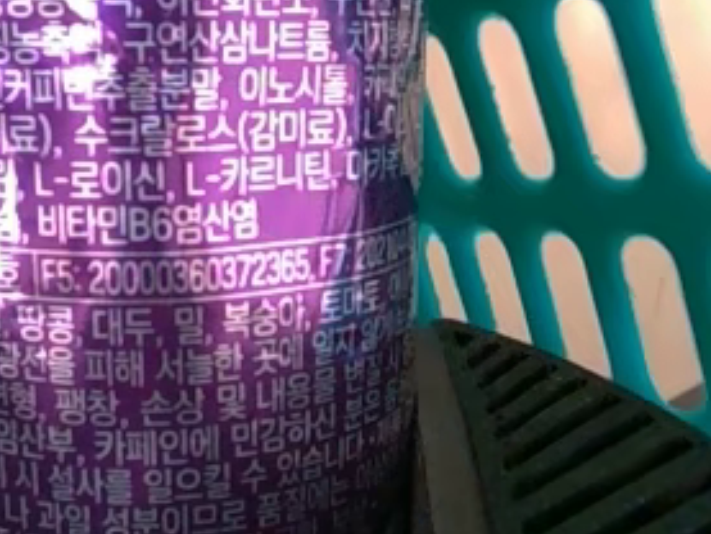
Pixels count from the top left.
- How far is the point at (x=352, y=6) from the point at (x=57, y=358) in cm?
- 4.1 cm
- How far is the point at (x=252, y=327) away from the point at (x=216, y=57) in cm?
- 2.4 cm
- What distance is there between the point at (x=278, y=299) and the point at (x=255, y=50) in cm?
- 2.2 cm
